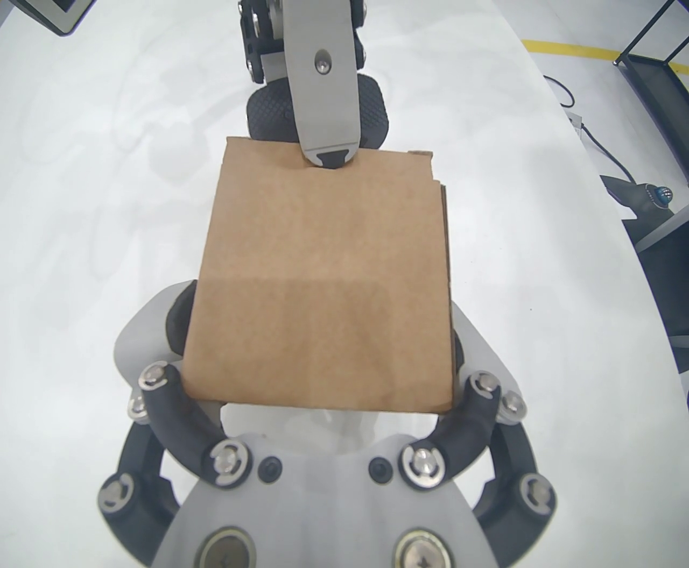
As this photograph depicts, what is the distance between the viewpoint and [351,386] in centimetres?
7.4

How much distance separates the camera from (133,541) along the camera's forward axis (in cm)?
5.2

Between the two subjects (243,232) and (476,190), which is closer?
(243,232)

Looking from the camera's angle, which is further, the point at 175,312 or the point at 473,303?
the point at 473,303

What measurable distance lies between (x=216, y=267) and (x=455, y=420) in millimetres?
84

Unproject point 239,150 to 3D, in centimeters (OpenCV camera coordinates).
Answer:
(-3.4, -5.2, 9.5)

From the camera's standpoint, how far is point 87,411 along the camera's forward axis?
13.5cm

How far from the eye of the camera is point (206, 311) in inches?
3.10

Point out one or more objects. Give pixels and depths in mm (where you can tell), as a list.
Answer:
- carton (322, 280): 82 mm
- black stand (656, 86)

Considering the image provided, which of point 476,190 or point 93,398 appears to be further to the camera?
point 476,190

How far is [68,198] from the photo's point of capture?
171 mm

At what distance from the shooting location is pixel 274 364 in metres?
0.075

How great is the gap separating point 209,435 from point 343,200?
81 millimetres

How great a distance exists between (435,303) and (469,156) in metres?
0.187

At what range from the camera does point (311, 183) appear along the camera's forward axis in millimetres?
91

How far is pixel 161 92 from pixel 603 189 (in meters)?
0.391

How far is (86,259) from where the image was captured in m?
0.159

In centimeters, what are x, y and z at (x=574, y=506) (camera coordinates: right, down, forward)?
(14.8, 13.2, 13.7)
